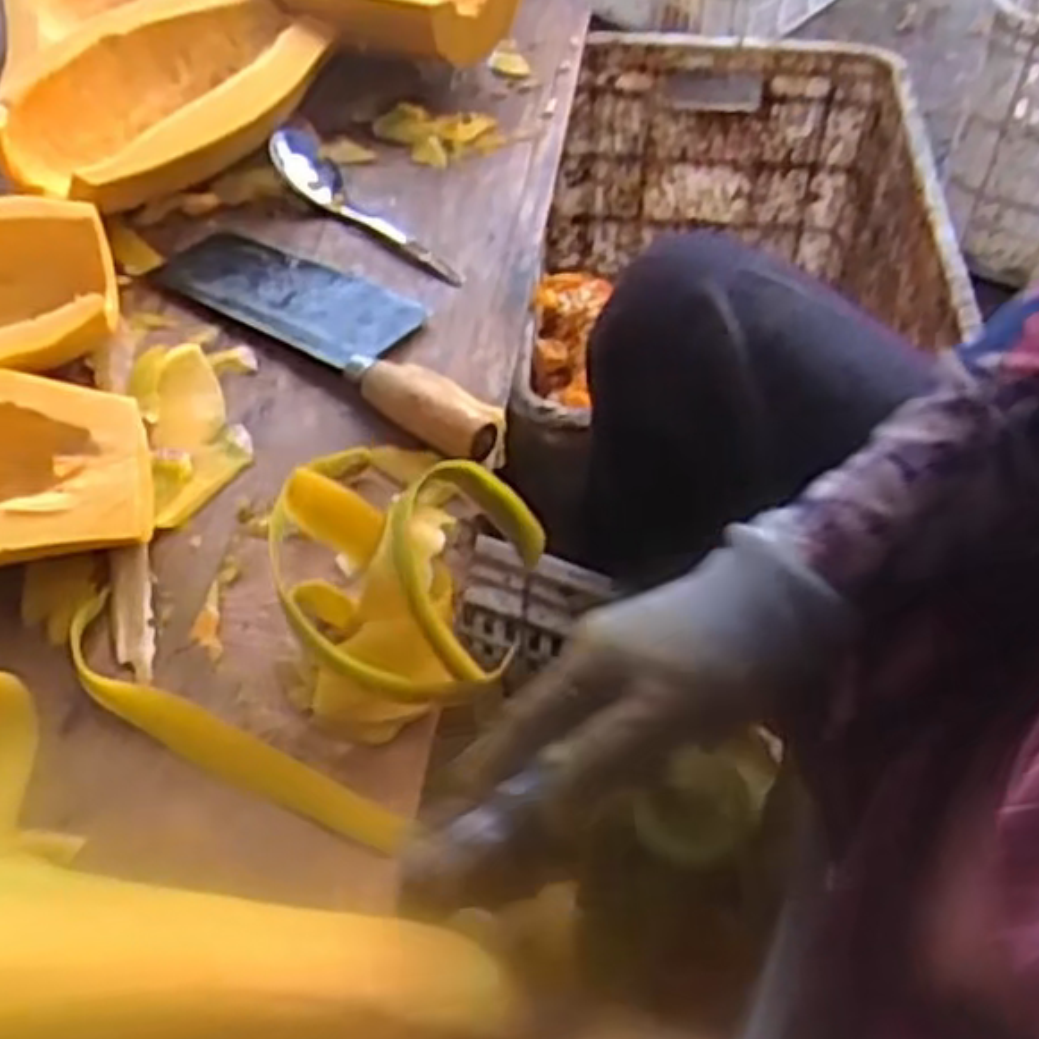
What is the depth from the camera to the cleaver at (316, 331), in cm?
68.9
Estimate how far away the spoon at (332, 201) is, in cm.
74.7
